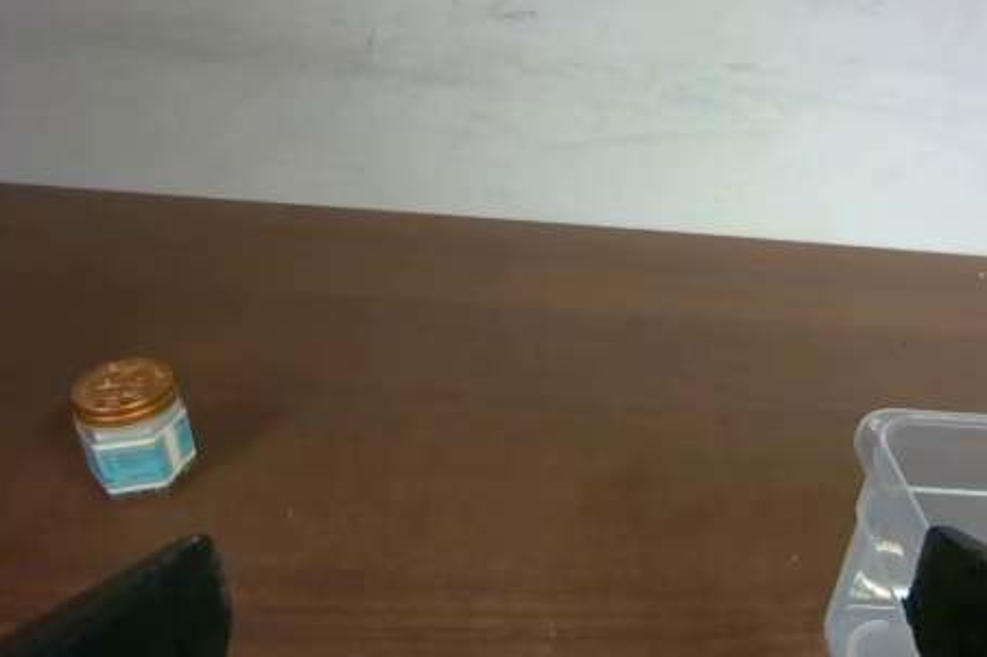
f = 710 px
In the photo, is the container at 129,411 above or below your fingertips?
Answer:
above
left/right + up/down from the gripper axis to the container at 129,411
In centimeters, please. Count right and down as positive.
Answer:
[-19.0, 9.5]
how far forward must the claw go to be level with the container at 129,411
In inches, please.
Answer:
7.1
